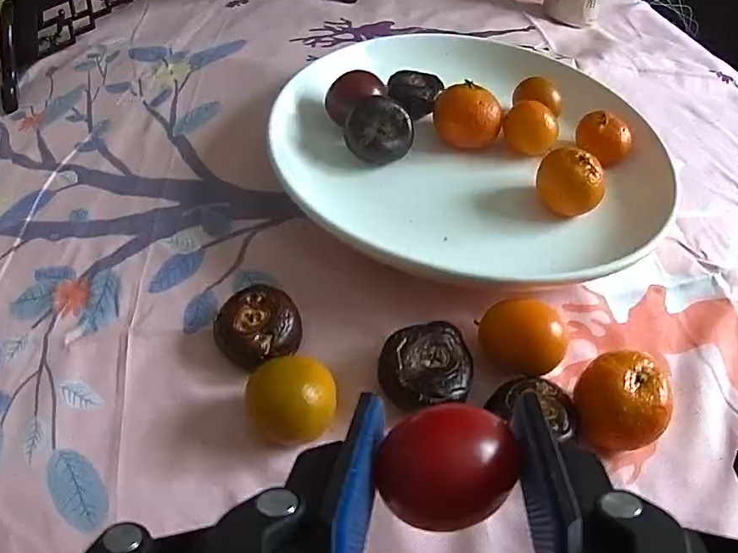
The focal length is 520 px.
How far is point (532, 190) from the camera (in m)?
0.32
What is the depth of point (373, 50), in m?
0.36
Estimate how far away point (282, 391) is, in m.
0.19
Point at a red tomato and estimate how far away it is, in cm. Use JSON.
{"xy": [446, 477], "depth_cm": 10.2}
